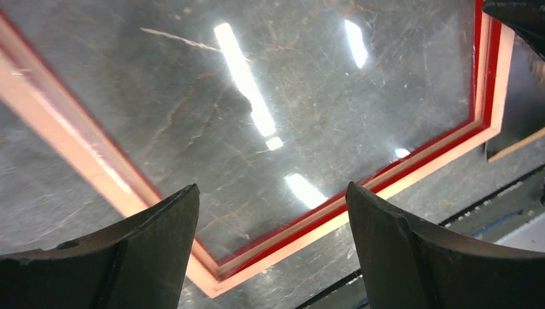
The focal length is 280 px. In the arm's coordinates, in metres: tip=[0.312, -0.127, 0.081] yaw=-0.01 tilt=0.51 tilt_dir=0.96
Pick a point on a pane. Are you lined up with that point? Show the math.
Pane: at (269, 120)
Going straight down, the gripper lands at: (244, 138)
Error right in the picture ≈ 0.020 m
Error up in the picture ≈ 0.011 m
Picture right, in the arm's axes = (cos(yaw), sin(yaw)) = (cos(-0.01), sin(-0.01)) = (1.000, -0.010)
Picture up, in the arm's axes = (-sin(yaw), cos(yaw)) = (0.010, 1.000)
Move = error right * picture right + error up * picture up = 0.020 * (1.000, -0.010) + 0.011 * (0.010, 1.000) = (0.020, 0.011) m
Goal = tip + move = (0.312, -0.127) + (0.020, 0.011) = (0.332, -0.116) m
Distance to move = sqrt(0.020^2 + 0.011^2) = 0.023 m
Lined up (within 0.02 m)? 0.023 >= 0.02, so no
